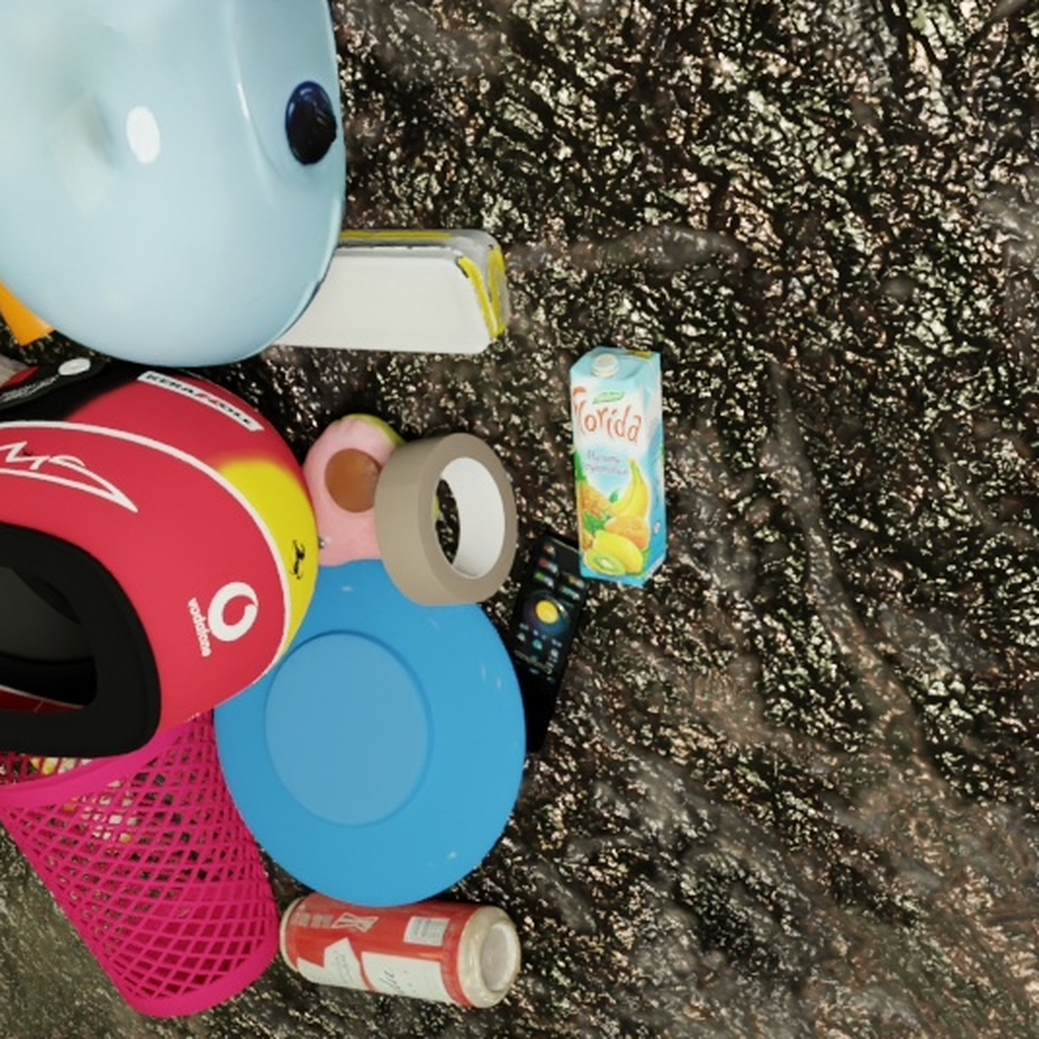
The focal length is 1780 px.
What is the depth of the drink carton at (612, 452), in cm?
93.7
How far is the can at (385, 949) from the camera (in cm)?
122.5
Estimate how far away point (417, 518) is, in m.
0.972
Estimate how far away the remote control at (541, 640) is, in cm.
104.5
